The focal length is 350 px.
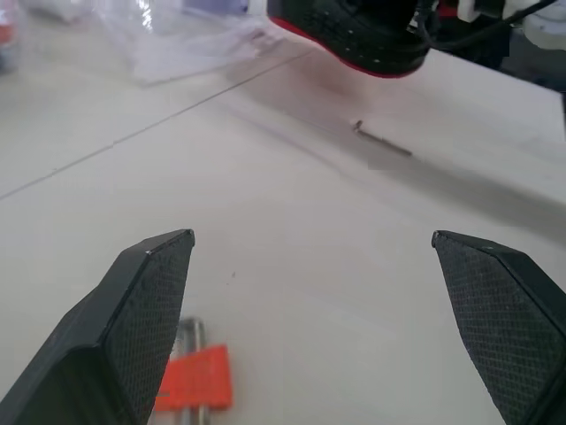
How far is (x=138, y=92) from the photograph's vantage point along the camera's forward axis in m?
0.346

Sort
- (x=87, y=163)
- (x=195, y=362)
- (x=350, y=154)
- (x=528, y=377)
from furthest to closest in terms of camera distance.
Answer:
(x=350, y=154)
(x=87, y=163)
(x=195, y=362)
(x=528, y=377)

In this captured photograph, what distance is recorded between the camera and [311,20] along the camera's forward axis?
323mm

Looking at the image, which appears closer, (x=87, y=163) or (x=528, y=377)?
(x=528, y=377)

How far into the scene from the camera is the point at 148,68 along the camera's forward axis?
378 mm

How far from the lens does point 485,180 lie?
13.84 inches

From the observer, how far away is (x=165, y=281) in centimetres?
7.9

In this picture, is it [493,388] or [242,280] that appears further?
[242,280]

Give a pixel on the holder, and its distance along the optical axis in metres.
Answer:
(195, 376), 0.162 metres

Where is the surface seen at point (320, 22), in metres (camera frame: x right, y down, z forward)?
(0.035, -0.178, 0.319)

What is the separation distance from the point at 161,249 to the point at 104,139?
0.818 feet

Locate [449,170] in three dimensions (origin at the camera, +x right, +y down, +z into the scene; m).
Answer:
(0.168, -0.045, 0.351)

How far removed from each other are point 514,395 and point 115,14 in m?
0.533

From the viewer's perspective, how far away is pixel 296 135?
345 mm

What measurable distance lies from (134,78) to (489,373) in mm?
393

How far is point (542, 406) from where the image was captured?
0.061 meters

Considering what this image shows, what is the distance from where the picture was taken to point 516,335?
6.7 centimetres

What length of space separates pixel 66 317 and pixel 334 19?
1.075 feet
